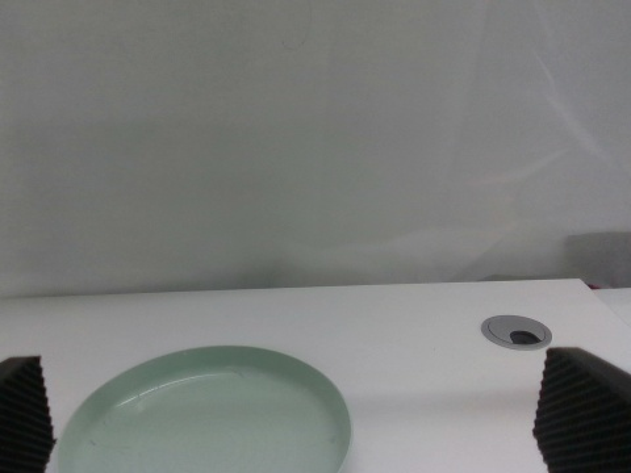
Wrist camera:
**Estimate depth: the point at (352, 53). Use inches. Answer in a sentence.**
The point at (352, 53) sits 21.5 inches from the camera.

**Please determine how far apart the green bowl seen at (208, 414) and the point at (352, 53) are. Use inches. Answer in a sentence.**
The estimated distance from the point at (352, 53) to the green bowl seen at (208, 414) is 13.3 inches.

**How far back from the lens is the point at (556, 264)? Use inches. Answer in a sentence.**
The distance between the camera and the point at (556, 264) comes out to 26.5 inches.

**From this vantage point, how far off is the green bowl seen at (208, 414)? Use inches. Answer in a sentence.**
As far as I can tell, the green bowl seen at (208, 414) is 16.5 inches from the camera.

**How far is the point at (556, 264) to the point at (493, 82)? Use inches. Answer in a sentence.**
The real-world distance between the point at (556, 264) and the point at (493, 82) is approximately 8.7 inches.

**How much is the distance from the point at (283, 142) to the point at (479, 40)? Use inches. Reply in plain English.**
Straight-line distance, the point at (283, 142) to the point at (479, 40): 8.0 inches.

**Depth reading at the point at (289, 342)? Use inches. Answer in a sentence.**
The point at (289, 342) has a depth from the camera of 20.2 inches.

**Distance between the point at (289, 342) and the point at (530, 343) please
Use inches. Answer in a sentence.**
Measured in 3D, the distance from the point at (289, 342) to the point at (530, 343) is 7.9 inches.

